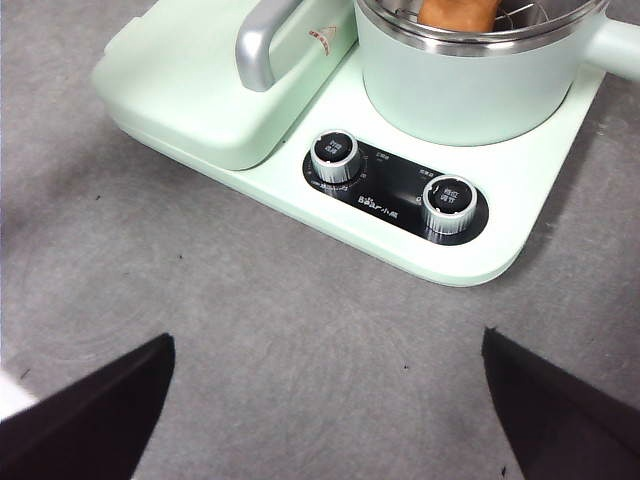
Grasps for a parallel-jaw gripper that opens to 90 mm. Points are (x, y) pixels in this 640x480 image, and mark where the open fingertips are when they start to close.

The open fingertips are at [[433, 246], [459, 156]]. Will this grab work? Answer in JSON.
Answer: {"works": false, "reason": "blocked"}

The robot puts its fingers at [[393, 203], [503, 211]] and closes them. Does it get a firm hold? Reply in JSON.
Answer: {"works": true}

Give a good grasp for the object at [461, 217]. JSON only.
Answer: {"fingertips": [[404, 201], [492, 216]]}

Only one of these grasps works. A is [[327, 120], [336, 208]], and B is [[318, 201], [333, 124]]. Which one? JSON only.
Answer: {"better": "A", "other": "blocked"}

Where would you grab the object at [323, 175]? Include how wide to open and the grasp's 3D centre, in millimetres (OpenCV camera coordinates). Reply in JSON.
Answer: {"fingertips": [[303, 157], [369, 174]], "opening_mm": 51, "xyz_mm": [6, -52, 317]}

